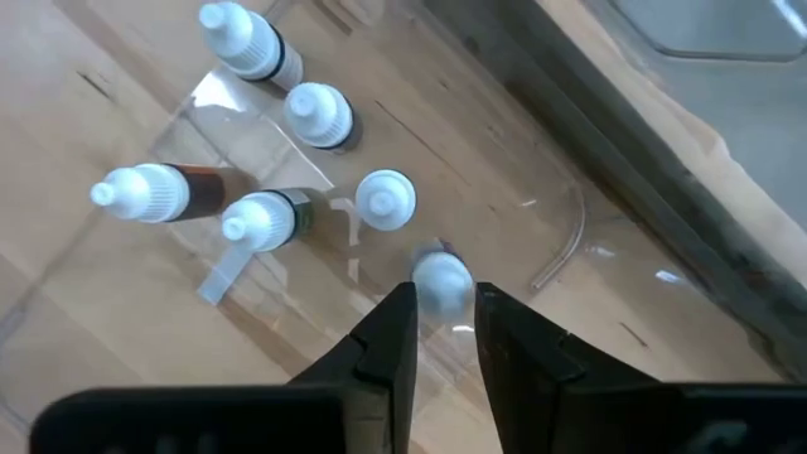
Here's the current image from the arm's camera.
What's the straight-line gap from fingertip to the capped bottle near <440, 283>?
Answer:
0.9 centimeters.
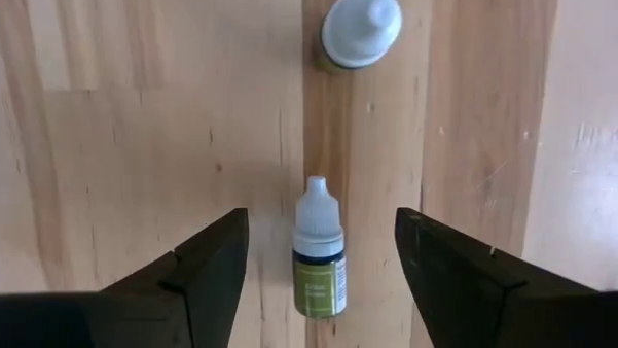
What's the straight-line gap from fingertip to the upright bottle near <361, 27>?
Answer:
6.0 centimeters.
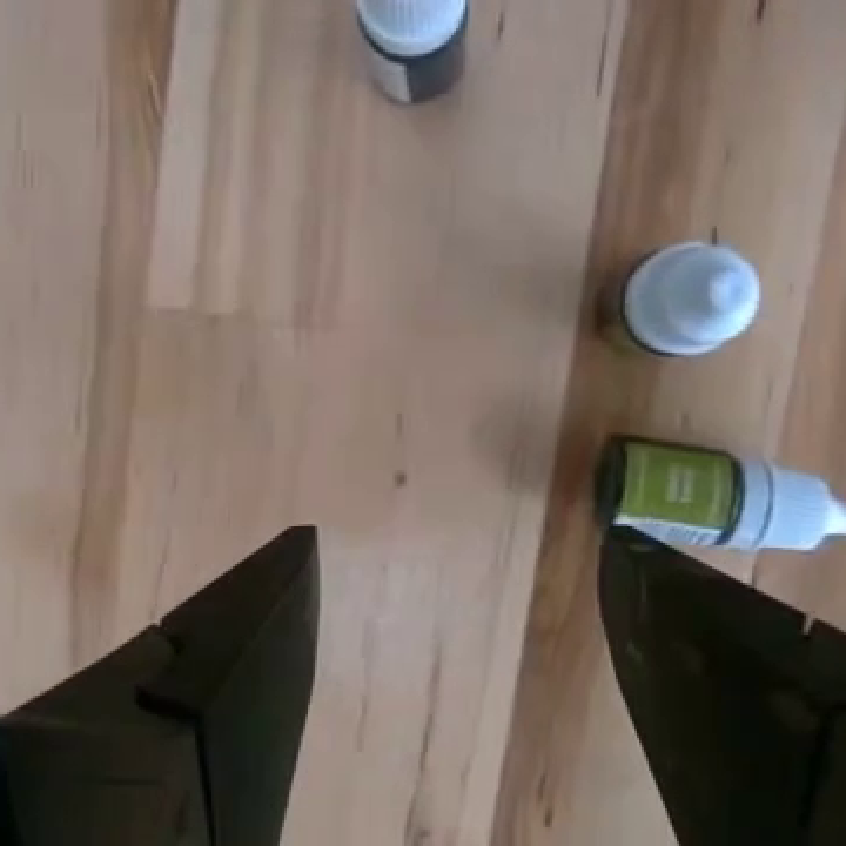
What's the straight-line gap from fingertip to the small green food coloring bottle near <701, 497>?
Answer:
5.4 centimeters.
